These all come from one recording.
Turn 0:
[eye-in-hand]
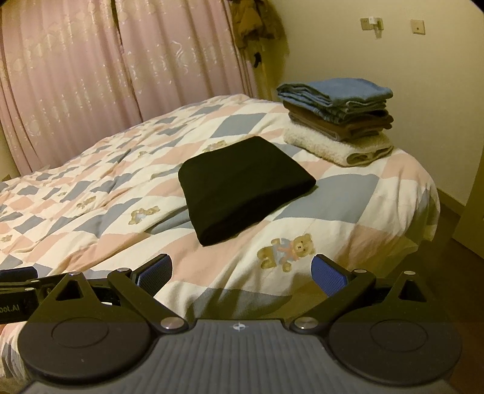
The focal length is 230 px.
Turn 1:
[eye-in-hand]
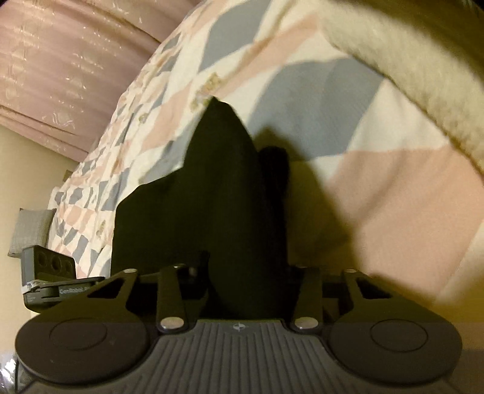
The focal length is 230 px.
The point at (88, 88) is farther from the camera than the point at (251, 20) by 111.7 cm.
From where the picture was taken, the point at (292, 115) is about 19.2 cm away.
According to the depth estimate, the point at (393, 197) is 12.1 cm from the camera.
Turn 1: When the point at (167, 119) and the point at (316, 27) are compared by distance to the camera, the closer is the point at (316, 27).
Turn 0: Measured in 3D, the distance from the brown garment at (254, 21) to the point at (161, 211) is 185.8 cm.
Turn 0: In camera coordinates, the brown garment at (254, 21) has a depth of 143.5 cm.
